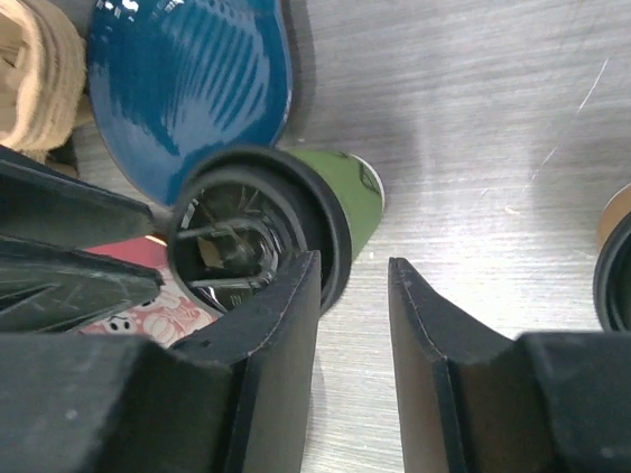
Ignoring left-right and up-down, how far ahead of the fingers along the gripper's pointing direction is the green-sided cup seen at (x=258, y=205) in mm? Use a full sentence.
Looking down the gripper's axis, the fingertips are behind the green-sided cup seen at (x=258, y=205) by 35 mm.
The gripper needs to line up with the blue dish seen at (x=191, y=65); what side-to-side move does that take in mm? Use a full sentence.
Centering the tool tip on the blue dish seen at (x=191, y=65) calls for a sideways translation of 114 mm left.
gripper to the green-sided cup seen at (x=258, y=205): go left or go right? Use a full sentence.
Aligning the TCP with the green-sided cup seen at (x=258, y=205) requires a shift to the left.
